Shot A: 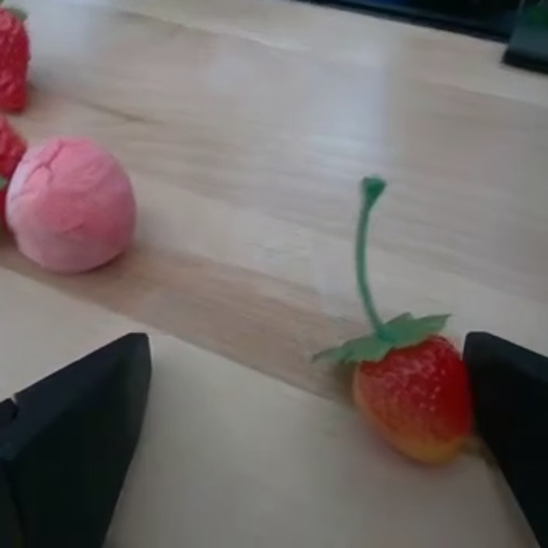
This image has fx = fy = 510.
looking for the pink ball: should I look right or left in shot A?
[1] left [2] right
[1]

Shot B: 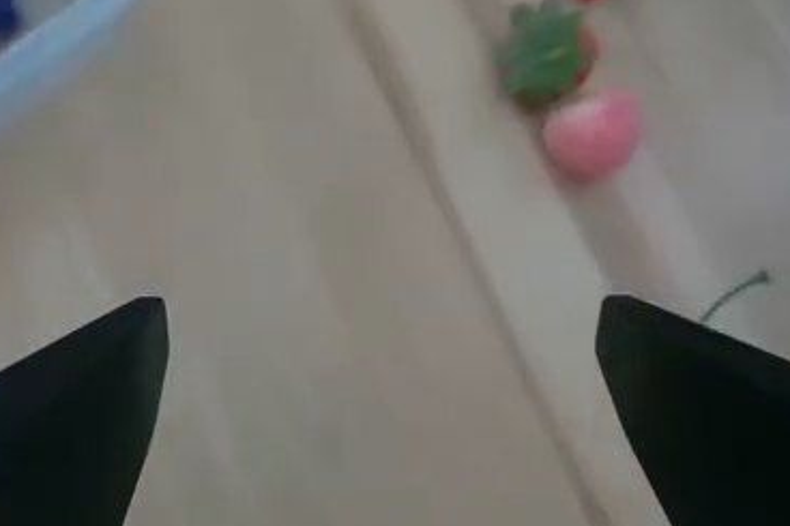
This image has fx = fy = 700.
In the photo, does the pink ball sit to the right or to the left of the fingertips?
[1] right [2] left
[1]

